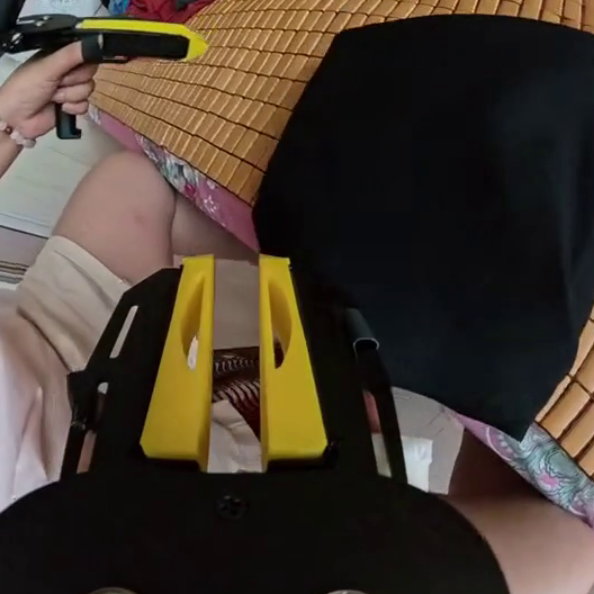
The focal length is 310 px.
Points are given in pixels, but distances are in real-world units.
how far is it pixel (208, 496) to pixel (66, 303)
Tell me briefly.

approx 47.9 cm

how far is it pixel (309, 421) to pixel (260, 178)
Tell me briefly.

approx 41.4 cm

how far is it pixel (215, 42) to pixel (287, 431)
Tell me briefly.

approx 75.8 cm

